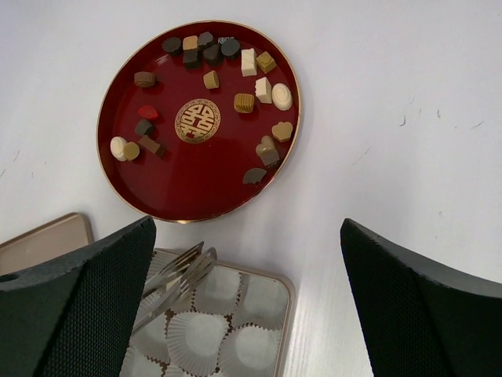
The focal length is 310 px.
The real-world width of the red round plate at pixel (194,184) is close to 29.9 cm.
The vector from the chocolate at pixel (230,47) to the red round plate at pixel (194,184) has a length of 21.0 cm.
